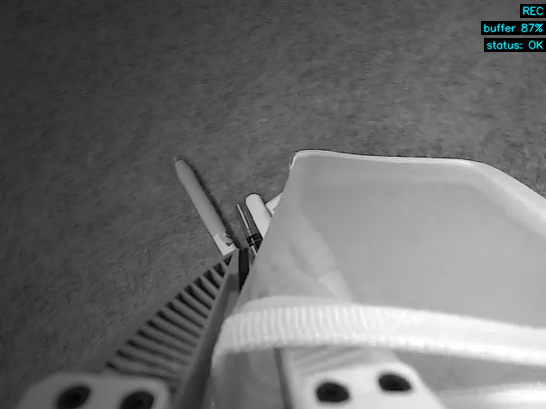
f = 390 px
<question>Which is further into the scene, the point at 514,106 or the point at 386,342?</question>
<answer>the point at 514,106</answer>
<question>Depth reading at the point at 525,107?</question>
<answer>292 millimetres</answer>
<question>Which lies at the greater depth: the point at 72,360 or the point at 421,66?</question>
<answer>the point at 421,66</answer>
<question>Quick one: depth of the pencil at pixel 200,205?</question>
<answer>275 millimetres</answer>
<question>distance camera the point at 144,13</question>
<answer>333 millimetres</answer>
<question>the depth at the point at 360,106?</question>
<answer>298 millimetres</answer>
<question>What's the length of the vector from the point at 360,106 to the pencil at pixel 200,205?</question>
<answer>143 millimetres</answer>
